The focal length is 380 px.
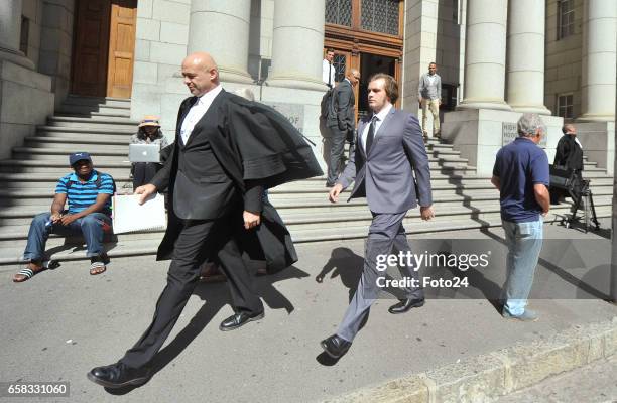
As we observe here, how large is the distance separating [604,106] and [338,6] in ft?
28.9

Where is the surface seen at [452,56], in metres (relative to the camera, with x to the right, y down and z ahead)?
(4.86, -4.90, 12.74)

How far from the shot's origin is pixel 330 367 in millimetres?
2555

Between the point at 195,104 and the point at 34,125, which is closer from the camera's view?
the point at 195,104

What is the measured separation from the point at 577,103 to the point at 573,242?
11903mm

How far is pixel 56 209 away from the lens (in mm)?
4352

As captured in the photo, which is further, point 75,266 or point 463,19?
point 463,19

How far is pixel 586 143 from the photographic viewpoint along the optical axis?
11.6 m

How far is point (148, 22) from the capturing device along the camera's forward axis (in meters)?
8.99

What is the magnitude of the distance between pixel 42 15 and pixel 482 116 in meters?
10.7

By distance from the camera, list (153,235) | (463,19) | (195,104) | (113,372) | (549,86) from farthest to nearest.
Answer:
(549,86), (463,19), (153,235), (195,104), (113,372)

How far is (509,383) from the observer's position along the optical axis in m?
2.42

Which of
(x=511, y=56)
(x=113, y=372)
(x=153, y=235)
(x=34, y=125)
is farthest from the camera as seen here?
(x=511, y=56)

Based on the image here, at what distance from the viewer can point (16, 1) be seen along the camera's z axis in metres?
6.20

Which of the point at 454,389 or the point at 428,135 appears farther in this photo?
the point at 428,135

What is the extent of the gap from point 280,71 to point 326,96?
117 cm

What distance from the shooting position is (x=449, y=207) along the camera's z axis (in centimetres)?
745

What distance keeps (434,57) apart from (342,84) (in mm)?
6656

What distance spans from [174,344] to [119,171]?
14.5 ft

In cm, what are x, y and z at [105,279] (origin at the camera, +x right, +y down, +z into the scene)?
(-221, 85, 409)

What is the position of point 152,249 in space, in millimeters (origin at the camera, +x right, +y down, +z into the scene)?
(-2032, 625, 4910)

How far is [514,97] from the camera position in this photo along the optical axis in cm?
1040

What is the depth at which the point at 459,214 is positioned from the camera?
725 cm
